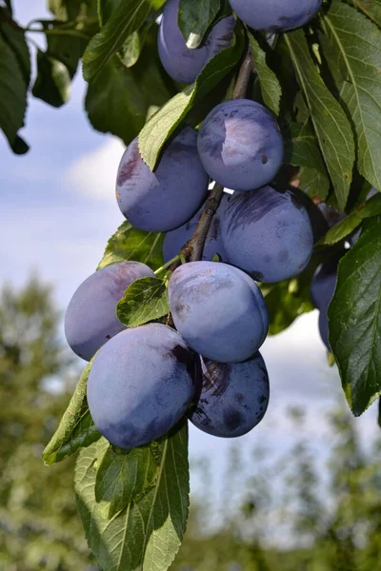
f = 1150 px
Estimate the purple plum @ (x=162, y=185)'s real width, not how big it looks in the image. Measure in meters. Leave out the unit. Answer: 0.037
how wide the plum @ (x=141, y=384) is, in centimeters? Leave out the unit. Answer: 4.5
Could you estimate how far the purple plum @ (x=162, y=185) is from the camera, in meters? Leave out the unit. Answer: 0.454
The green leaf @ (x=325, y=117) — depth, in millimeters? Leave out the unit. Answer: 466
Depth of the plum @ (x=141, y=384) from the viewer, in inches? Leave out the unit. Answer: 15.7
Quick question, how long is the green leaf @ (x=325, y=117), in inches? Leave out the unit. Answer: 2.9
